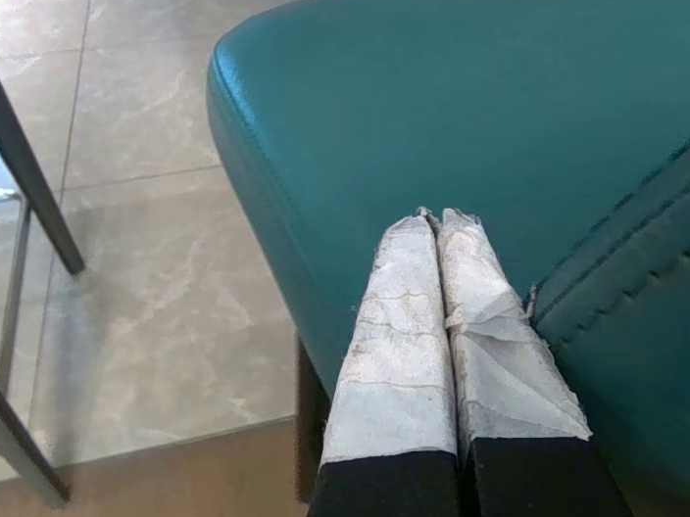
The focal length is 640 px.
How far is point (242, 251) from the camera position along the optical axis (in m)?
1.05

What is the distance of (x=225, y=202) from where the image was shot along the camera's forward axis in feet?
3.69

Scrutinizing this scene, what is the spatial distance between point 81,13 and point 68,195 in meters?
0.65

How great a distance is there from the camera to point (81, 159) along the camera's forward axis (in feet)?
3.98

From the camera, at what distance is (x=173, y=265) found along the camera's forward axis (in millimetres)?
1031

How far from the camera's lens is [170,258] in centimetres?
104.4

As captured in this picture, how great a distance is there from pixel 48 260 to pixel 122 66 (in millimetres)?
561

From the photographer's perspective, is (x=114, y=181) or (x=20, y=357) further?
(x=114, y=181)

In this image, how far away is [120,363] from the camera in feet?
3.00

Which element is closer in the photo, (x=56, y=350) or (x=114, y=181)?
(x=56, y=350)

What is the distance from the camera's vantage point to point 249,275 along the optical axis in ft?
3.32

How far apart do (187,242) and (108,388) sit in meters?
0.28

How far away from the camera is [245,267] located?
3.354ft

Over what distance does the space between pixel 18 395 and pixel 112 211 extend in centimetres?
35.9

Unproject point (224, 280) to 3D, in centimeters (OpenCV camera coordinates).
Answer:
(-18.6, 3.5, 100.8)

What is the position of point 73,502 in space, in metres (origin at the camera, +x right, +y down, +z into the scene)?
(-0.332, 0.300, 0.787)

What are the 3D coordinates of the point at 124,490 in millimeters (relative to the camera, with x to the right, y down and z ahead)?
(-271, 287, 793)

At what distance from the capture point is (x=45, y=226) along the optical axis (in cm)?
96.2

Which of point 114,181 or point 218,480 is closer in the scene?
point 218,480

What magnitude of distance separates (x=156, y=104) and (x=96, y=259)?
0.42 metres

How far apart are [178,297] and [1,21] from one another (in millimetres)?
1017
